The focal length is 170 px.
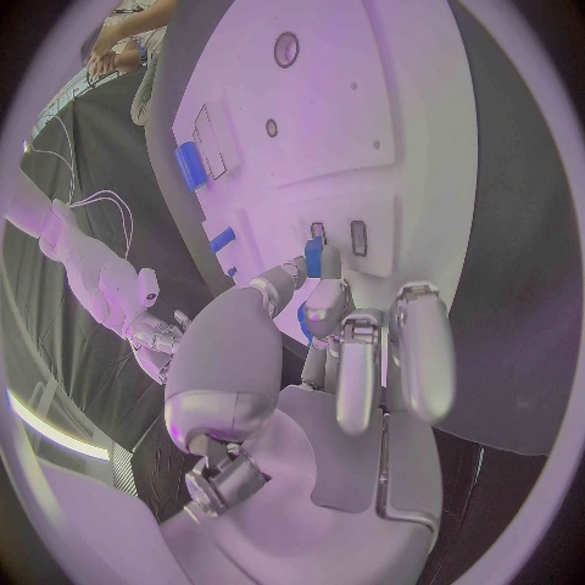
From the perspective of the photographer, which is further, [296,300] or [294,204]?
[296,300]

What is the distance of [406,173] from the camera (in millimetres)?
75

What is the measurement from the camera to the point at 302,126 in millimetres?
92

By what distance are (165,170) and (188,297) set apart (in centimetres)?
98.5

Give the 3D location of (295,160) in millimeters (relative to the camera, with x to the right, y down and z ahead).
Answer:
(0, -83, 111)

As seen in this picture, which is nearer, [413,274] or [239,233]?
[413,274]

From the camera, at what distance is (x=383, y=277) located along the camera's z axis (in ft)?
0.415

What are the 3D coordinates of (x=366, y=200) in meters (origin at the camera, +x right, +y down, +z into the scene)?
(0.047, -0.050, 0.097)

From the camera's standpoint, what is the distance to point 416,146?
2.48 inches

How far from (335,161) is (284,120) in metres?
0.048

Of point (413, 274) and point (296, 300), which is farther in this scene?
point (296, 300)

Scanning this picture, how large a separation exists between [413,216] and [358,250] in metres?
0.046

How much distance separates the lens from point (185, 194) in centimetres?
31.1

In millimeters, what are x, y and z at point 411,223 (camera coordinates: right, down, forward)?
(76, -38, 89)

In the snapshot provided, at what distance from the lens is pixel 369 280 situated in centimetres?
13.8

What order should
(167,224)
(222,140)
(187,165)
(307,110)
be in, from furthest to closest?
(167,224), (187,165), (222,140), (307,110)

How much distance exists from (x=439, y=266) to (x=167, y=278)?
51.07 inches

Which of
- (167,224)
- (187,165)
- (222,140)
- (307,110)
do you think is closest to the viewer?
(307,110)

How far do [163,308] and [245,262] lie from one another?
3.477 feet

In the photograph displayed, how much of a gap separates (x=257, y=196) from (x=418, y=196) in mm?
153

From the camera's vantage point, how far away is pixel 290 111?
90 mm

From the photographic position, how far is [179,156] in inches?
6.72

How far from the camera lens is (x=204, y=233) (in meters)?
0.357
